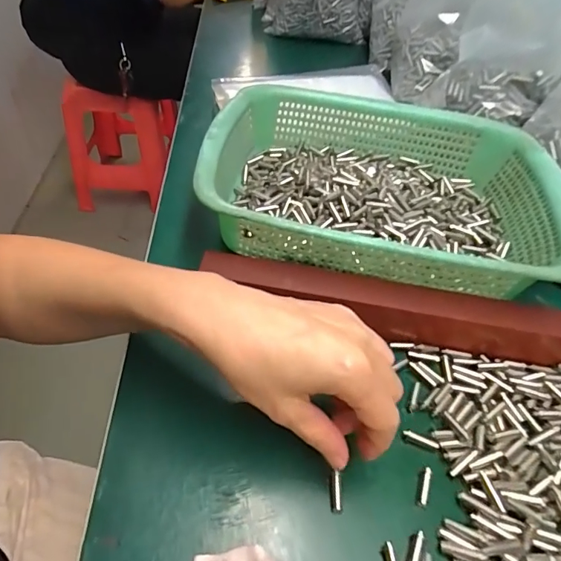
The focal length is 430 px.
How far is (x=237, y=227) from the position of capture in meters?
0.334

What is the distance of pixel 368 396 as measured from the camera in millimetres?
219

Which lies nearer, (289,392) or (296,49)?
(289,392)

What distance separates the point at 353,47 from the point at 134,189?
0.902m

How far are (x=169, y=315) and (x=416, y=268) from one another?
19.4 cm

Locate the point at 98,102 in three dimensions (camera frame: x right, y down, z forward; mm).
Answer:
(-544, -532, 1180)

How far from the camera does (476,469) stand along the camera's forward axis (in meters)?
0.283

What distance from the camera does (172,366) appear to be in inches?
11.55

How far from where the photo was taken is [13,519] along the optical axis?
0.372 m

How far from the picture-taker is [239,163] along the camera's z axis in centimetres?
45.7

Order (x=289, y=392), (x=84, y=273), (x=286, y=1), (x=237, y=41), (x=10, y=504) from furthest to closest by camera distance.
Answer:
(x=237, y=41), (x=286, y=1), (x=10, y=504), (x=84, y=273), (x=289, y=392)

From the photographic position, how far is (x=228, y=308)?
213 mm

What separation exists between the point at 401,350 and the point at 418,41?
45.1 centimetres

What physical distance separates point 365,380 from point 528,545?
13.3 centimetres

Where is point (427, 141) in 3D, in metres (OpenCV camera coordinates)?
(0.153, -0.148, 0.458)

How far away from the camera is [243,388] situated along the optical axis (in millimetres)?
220

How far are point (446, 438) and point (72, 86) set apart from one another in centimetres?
131.5

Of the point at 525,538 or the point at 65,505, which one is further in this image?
the point at 65,505

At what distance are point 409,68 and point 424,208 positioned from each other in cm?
28.8

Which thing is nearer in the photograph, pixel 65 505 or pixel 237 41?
pixel 65 505

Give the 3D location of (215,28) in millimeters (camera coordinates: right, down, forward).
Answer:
(-127, -490, 778)

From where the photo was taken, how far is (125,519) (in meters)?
0.242

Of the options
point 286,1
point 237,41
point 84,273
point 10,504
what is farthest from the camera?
point 237,41
